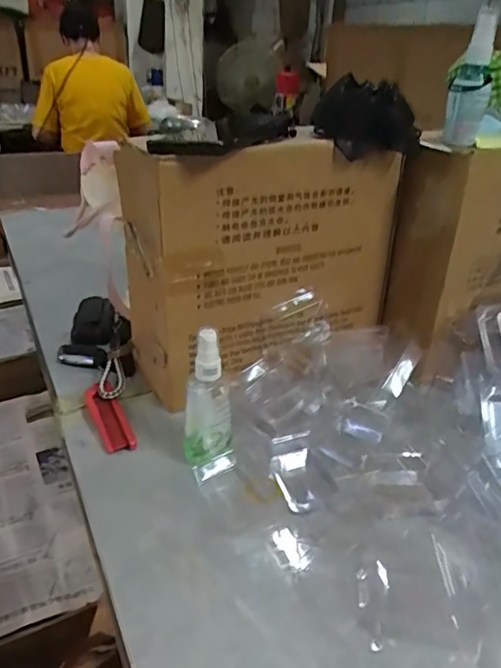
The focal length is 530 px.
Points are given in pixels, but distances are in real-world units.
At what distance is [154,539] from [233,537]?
0.064 meters

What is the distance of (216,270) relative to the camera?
530 mm

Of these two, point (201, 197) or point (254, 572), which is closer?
point (254, 572)

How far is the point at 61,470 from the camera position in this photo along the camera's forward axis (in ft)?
3.335

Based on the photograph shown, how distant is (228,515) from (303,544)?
0.226 feet

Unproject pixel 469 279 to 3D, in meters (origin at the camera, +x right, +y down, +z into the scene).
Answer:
(0.250, -0.062, 0.611)

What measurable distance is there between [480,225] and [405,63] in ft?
3.367

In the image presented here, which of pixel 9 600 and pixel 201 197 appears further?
pixel 9 600

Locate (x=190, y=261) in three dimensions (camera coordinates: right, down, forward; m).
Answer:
(-0.058, -0.070, 0.512)

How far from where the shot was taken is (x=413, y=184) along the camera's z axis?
58.7 cm

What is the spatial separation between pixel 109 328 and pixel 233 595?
43.0 centimetres

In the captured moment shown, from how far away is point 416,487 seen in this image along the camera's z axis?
0.485 meters

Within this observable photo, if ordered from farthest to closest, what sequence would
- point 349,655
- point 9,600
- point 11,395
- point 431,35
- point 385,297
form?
1. point 431,35
2. point 11,395
3. point 9,600
4. point 385,297
5. point 349,655

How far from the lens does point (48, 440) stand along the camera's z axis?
1070 mm

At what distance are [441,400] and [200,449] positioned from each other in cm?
28.4

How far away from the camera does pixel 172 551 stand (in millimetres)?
424

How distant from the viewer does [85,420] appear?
575mm

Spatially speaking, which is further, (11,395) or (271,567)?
(11,395)

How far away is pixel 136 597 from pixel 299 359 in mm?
309

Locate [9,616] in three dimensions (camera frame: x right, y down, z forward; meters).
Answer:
(-0.333, 0.390, 0.738)

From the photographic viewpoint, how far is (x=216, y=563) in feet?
1.367

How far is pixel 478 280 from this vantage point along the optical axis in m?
0.619

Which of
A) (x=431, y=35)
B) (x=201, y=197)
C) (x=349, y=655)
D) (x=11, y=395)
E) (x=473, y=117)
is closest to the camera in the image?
(x=349, y=655)
